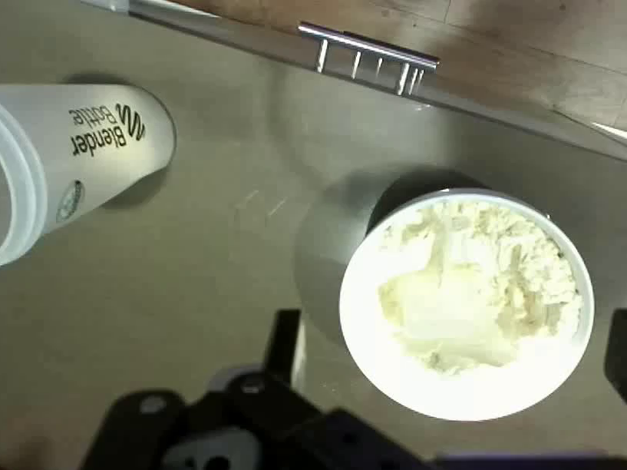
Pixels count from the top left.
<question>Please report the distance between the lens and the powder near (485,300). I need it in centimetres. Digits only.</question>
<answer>36.8</answer>
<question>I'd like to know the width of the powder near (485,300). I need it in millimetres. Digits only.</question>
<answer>121</answer>
